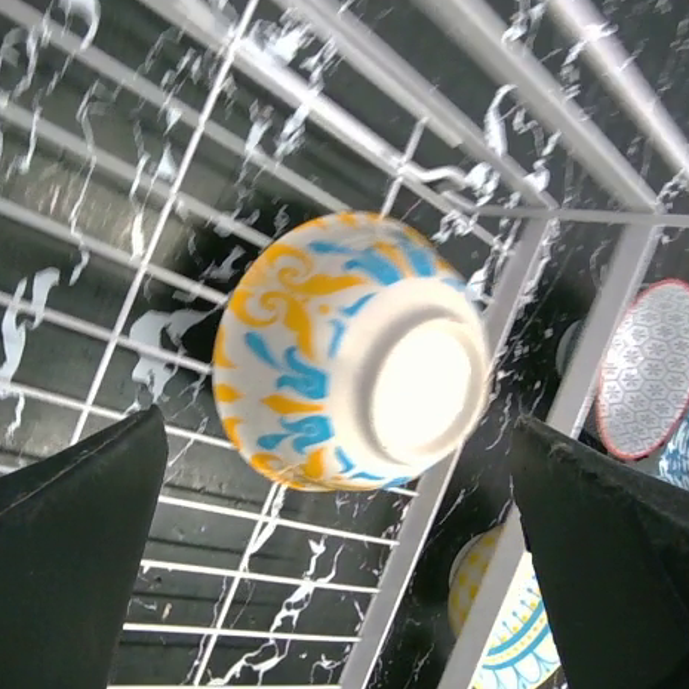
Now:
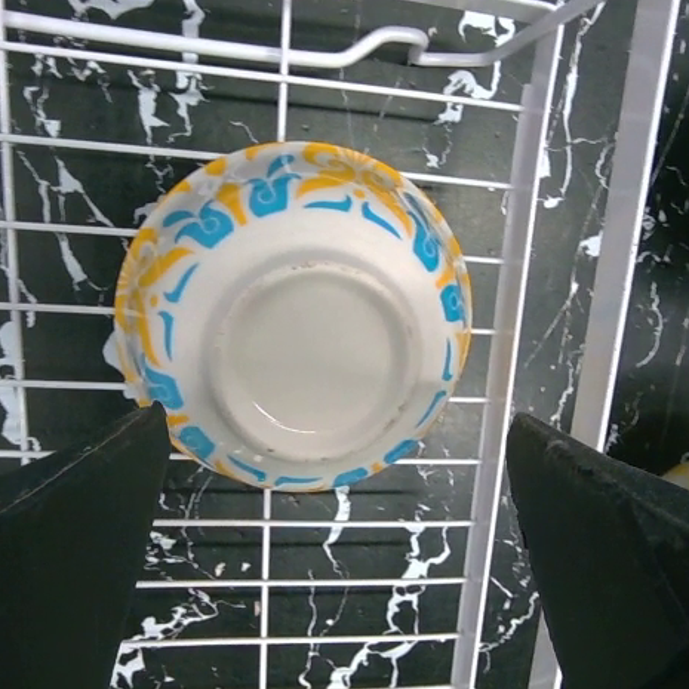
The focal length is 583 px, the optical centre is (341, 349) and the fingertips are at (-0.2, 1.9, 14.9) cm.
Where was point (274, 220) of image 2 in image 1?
[425, 282]
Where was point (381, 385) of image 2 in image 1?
[454, 419]
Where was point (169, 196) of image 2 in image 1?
[304, 226]
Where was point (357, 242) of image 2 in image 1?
[468, 315]
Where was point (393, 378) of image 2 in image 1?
[464, 415]
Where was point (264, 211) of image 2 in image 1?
[418, 273]
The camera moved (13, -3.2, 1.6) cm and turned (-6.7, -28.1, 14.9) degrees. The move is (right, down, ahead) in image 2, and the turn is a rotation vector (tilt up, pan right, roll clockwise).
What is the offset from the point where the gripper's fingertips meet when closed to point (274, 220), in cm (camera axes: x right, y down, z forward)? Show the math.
In image 1: (425, 282)
Lens distortion: small
Corrected for the turn = (425, 282) rotated by (6.7, 28.1, -14.9) degrees = (734, 120)
Disparity in x = 734 - 274 = 460 px
Pixels from centre = 734 - 341 = 393 px
Depth = (focal length · move right - pixels from centre · move ahead) / disparity = (583 · 13 - 393 · 1.6) / 460 = (7579 - 628.8) / 460 = 6950.2 / 460 = 15.1 cm
Right of the camera = (x - centre x) · depth / focal length = (274 - 341) · 15.1 / 583 = -1.7 cm
Down from the camera = (y - centre y) · depth / focal length = (220 - 349) · 15.1 / 583 = -3.3 cm
Offset = (right, down, depth) - fingertips = (-1.7, -3.3, 15.1) - (-0.2, 1.9, 14.9) = (-1.5, -5.2, 0.2) cm
If I closed now, would that point be between the fingertips? no
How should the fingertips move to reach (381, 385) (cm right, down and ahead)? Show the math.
In image 1: (454, 419)
Lens distortion: small
Corrected for the turn = (454, 419) rotated by (6.7, 28.1, -14.9) degrees = (819, 275)
Disparity in x = 819 - 381 = 438 px
Pixels from centre = 819 - 341 = 478 px
Depth = (focal length · move right - pixels from centre · move ahead) / disparity = (583 · 13 - 478 · 1.6) / 438 = (7579 - 764.8) / 438 = 6814.2 / 438 = 15.6 cm
Right of the camera = (x - centre x) · depth / focal length = (381 - 341) · 15.6 / 583 = 1.1 cm
Down from the camera = (y - centre y) · depth / focal length = (385 - 349) · 15.6 / 583 = 1.0 cm
Offset = (right, down, depth) - fingertips = (1.1, 1.0, 15.6) - (-0.2, 1.9, 14.9) = (1.3, -0.9, 0.7) cm
If I closed now, would that point be between the fingertips? maybe
